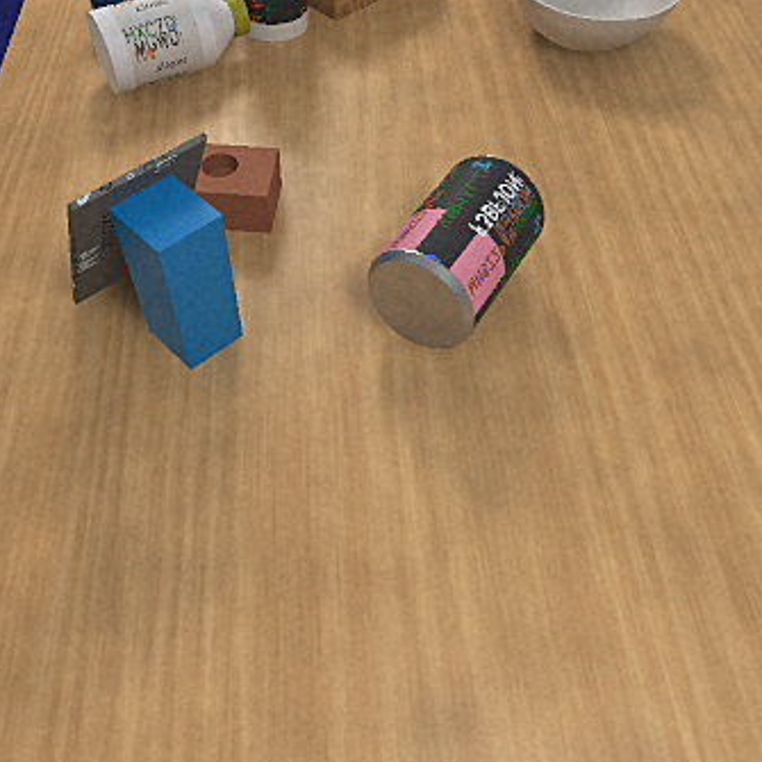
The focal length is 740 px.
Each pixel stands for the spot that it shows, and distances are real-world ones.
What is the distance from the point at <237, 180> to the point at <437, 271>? 7.2 inches
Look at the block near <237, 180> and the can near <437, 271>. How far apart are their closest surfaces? 4.0 inches
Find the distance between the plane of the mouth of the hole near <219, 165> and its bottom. 0.5 inches
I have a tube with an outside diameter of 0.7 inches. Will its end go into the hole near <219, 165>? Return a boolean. true
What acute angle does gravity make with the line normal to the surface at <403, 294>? 90 deg
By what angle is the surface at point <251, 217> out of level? 90 deg
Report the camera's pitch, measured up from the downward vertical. 38 deg
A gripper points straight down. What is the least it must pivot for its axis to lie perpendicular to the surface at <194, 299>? 90 deg
